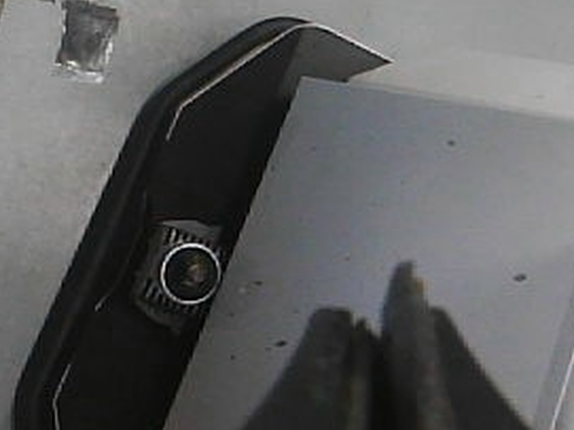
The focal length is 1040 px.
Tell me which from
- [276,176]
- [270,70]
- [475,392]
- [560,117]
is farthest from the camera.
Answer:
[270,70]

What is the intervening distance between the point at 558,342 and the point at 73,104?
1.925 ft

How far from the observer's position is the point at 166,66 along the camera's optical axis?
40.68 inches

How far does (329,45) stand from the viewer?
38.15 inches

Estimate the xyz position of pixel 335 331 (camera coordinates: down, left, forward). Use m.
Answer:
(0.014, -0.006, 0.124)

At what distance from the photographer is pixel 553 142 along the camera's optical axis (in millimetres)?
623

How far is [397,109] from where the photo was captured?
770mm

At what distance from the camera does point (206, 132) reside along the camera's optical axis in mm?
940

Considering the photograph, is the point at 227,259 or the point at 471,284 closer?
the point at 471,284

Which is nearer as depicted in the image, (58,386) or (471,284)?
(471,284)

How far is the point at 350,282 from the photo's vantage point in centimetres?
72.9

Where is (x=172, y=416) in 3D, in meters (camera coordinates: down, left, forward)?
(0.157, 0.088, 0.840)

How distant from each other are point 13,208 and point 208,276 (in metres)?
0.23

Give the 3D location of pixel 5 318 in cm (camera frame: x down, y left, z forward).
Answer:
(9.2, 25.2, 97.6)

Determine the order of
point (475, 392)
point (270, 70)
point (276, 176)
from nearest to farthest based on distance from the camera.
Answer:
1. point (475, 392)
2. point (276, 176)
3. point (270, 70)

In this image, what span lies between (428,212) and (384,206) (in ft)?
0.17

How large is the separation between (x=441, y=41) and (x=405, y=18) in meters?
0.05

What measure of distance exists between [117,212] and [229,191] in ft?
0.32

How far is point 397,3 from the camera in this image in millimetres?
1128

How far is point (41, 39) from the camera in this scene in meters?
0.99

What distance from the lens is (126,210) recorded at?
92.4cm

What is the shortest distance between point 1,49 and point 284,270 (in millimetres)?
370

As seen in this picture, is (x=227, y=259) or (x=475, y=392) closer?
(x=475, y=392)
